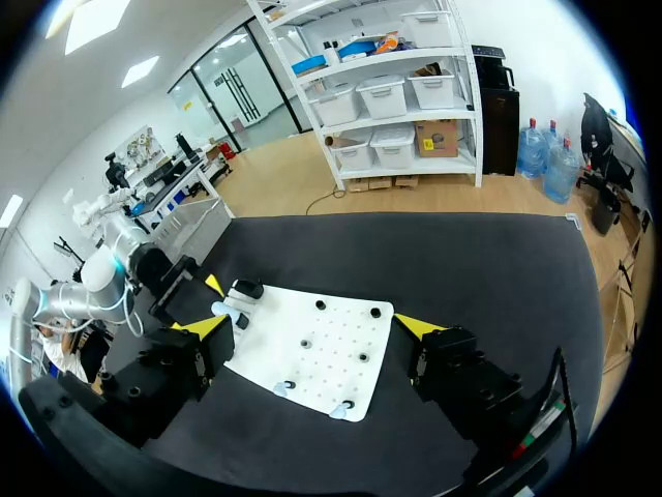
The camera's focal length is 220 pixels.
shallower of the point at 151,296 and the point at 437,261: point at 437,261
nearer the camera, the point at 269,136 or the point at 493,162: point at 493,162
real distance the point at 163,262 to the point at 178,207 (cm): 51.0
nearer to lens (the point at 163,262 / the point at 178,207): point at 163,262
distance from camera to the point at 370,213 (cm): 40.4
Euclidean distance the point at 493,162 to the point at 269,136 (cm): 371.5
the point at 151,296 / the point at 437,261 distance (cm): 74.8
